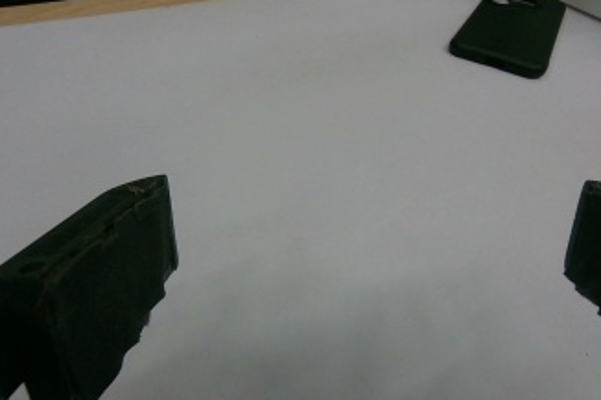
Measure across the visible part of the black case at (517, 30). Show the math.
True size ~ 7.4 cm
Edge pixels: (470, 16), (554, 42)
Size in the image = sqrt((554 - 470)**2 + (42 - 16)**2) = 88 px
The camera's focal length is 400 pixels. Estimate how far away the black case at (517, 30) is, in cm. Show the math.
Distance from the camera = focal length * true size / size in the image = 400 * 7.4 / 88 = 33.6 cm
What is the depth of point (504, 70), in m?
0.309
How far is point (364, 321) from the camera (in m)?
0.159
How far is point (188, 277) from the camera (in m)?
0.166
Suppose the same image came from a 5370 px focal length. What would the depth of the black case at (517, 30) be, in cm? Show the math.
Distance from the camera = focal length * true size / size in the image = 5370 * 7.4 / 88 = 451.6 cm
